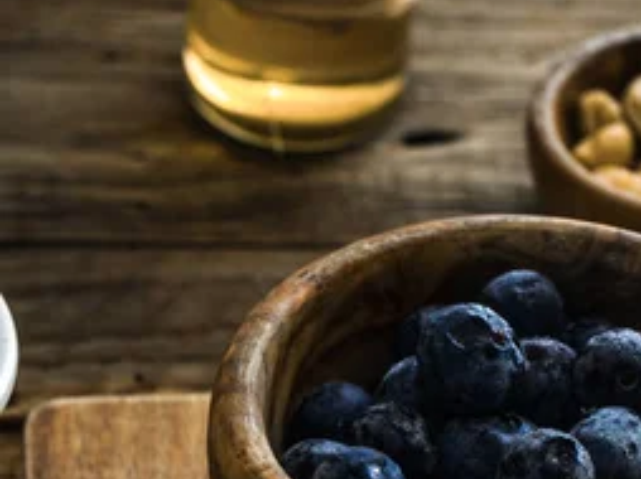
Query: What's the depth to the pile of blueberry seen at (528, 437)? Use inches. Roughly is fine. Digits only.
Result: 20
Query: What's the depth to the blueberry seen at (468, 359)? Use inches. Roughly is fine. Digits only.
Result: 20
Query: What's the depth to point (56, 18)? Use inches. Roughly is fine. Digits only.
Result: 29
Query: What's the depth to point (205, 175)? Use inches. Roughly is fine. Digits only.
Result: 27
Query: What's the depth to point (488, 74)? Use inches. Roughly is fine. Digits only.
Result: 29
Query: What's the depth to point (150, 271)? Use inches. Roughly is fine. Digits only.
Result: 26
